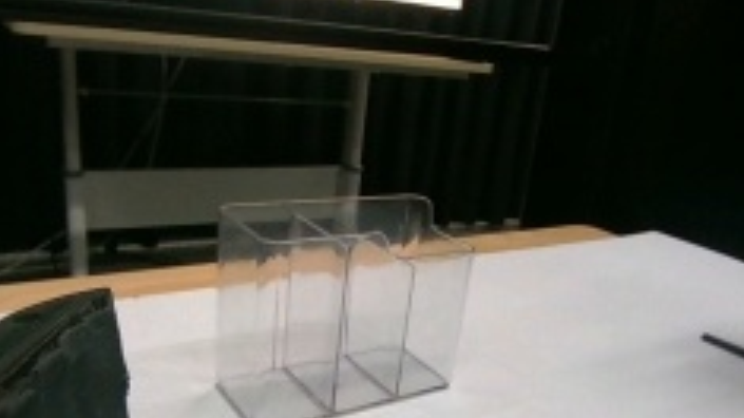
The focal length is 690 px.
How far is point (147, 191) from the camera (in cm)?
175.0
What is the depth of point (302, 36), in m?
1.22
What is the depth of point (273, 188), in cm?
191.3
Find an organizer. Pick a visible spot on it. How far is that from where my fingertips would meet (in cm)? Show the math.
Where the fingertips would meet: at (450, 341), depth ≈ 11.4 cm
Organizer: at (340, 308), depth ≈ 33.9 cm
Forward = object depth - fingertip depth = 33.9 - 11.4 = 22.5 cm
Right of the fingertips ≈ -3.5 cm
Down from the fingertips ≈ -0.1 cm
Straight-line distance = sqrt(forward^2 + right^2 + down^2) = sqrt(22.5^2 + (-3.5)^2 + (-0.1)^2) = 22.8 cm
